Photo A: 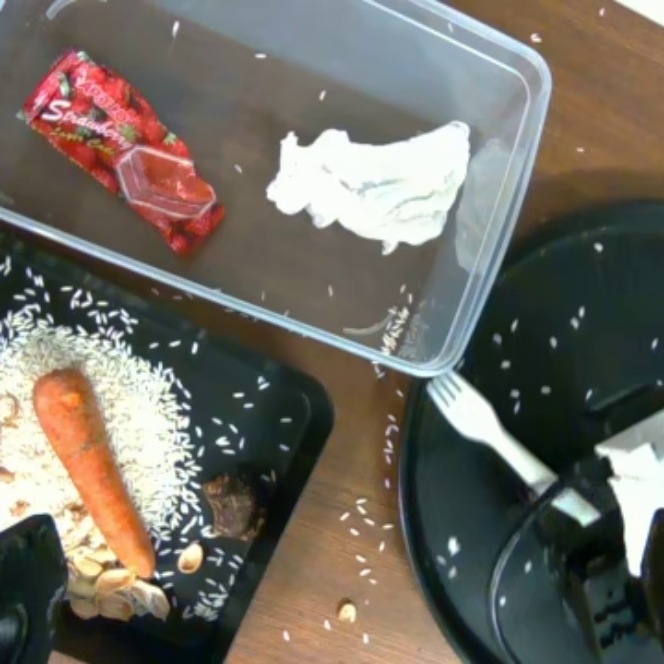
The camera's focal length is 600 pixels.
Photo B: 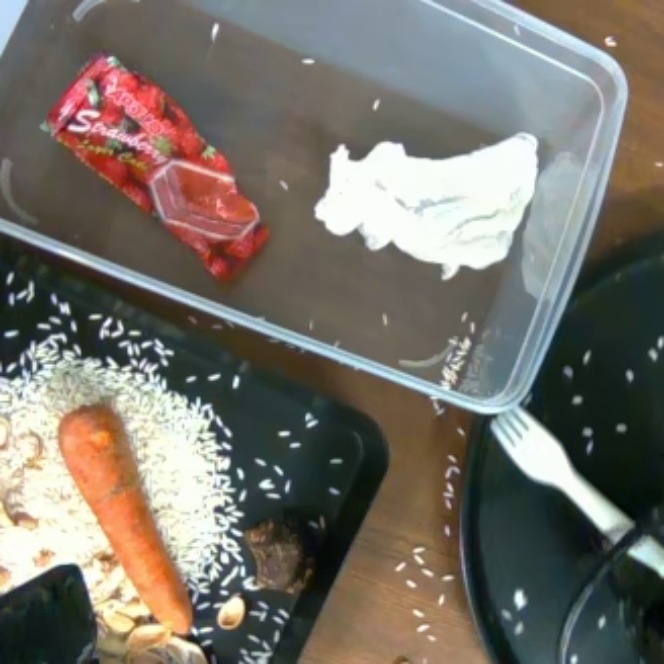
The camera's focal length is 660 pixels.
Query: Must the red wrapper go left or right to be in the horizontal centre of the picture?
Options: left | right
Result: right
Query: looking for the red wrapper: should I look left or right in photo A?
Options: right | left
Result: left
